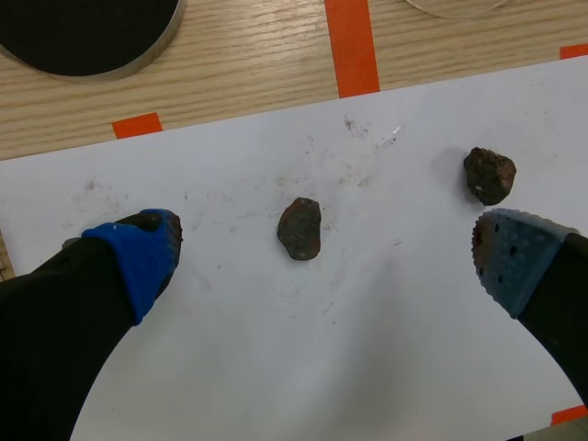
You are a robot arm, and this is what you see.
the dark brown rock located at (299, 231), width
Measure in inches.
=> About 0.7 inches.
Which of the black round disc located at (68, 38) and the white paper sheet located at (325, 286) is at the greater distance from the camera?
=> The white paper sheet is more distant.
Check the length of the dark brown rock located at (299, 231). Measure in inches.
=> Roughly 1.1 inches at its longest.
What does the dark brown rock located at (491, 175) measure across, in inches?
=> Close to 0.9 inches.
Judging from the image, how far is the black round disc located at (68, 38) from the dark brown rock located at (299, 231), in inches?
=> 4.8 inches or so.
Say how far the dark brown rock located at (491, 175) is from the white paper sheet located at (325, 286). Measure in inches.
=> Close to 3.7 inches.
